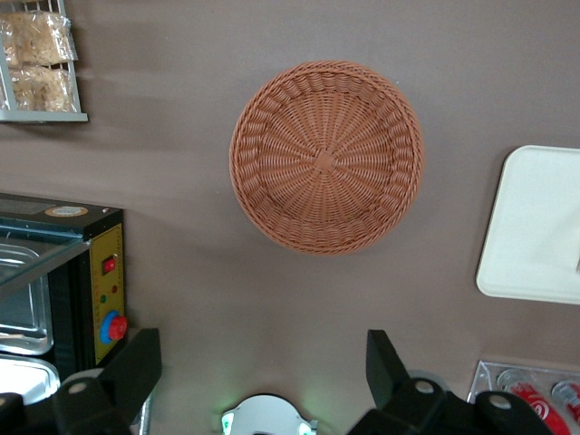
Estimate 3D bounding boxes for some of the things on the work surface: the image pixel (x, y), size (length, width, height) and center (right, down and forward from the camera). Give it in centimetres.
1. round wicker basket: [326, 158]; [28.3, 28.0, 6.1]; [5.4, -8.8, 56.0] cm

